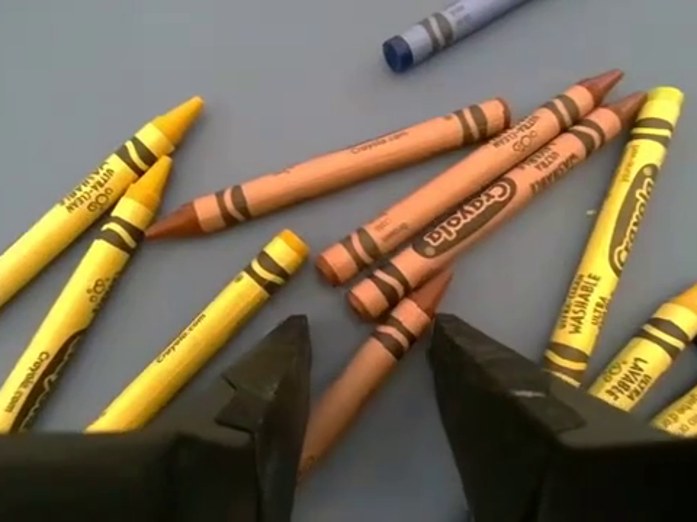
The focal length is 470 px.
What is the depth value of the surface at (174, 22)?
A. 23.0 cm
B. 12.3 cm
B
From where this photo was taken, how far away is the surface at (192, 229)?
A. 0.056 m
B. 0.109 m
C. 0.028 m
B
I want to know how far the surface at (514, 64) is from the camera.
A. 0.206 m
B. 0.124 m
B
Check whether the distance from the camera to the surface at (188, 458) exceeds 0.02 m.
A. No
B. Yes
B
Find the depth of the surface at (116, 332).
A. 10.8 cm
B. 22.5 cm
A
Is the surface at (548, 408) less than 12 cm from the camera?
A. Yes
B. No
A
